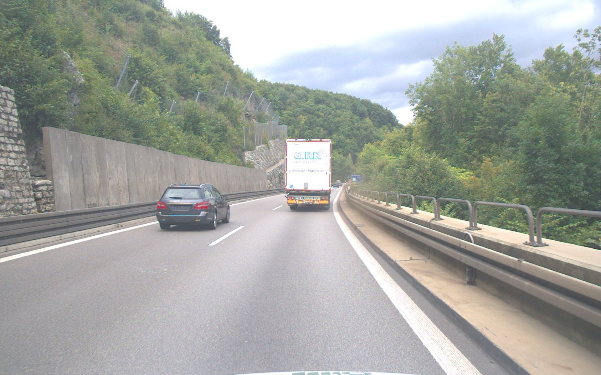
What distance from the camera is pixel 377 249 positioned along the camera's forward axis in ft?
39.9

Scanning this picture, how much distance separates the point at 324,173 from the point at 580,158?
41.9 feet

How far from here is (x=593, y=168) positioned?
58.0 feet

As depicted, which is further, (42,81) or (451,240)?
(42,81)

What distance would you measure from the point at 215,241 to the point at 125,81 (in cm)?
3840

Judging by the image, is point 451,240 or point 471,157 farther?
point 471,157

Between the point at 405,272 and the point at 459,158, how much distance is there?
52.8 metres

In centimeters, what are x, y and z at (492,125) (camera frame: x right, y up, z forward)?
(1862, 560, 5039)

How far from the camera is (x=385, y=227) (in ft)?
50.0

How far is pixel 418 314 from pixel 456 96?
55215mm

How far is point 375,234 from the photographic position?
14376 mm

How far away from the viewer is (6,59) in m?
16.9

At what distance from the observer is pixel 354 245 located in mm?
13020

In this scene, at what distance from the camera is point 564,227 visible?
16.1 m

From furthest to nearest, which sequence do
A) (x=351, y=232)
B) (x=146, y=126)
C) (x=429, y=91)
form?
(x=429, y=91), (x=146, y=126), (x=351, y=232)

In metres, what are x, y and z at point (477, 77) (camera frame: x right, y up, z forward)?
(20.31, 11.98, 59.53)

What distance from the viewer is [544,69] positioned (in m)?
54.1

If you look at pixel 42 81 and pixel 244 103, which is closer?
pixel 42 81

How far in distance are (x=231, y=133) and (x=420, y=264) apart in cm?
5486

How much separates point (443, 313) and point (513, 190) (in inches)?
590

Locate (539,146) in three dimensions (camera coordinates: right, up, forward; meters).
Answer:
(8.46, 1.33, 18.26)

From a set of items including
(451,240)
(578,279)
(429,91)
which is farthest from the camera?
(429,91)

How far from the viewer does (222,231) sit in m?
16.5
